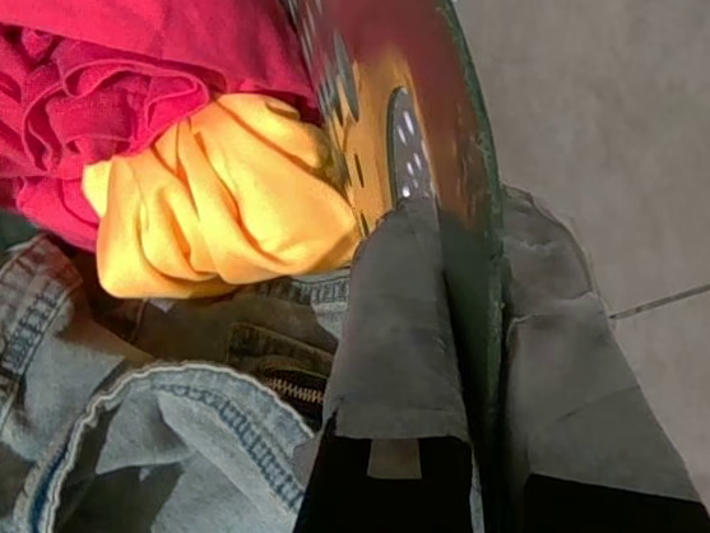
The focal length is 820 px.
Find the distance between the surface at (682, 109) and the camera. About 432 millimeters.
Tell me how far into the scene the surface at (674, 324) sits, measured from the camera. It's roughly 455 millimeters from the lens.
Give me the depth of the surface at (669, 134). About 435 millimeters.
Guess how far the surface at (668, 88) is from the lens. The depth is 431 millimeters.
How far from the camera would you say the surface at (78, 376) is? About 258 millimeters from the camera.
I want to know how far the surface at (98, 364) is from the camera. Depth: 258 millimeters.
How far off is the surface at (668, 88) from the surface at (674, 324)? Around 131 millimeters.
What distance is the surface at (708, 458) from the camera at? I'd estimate 469 millimeters.
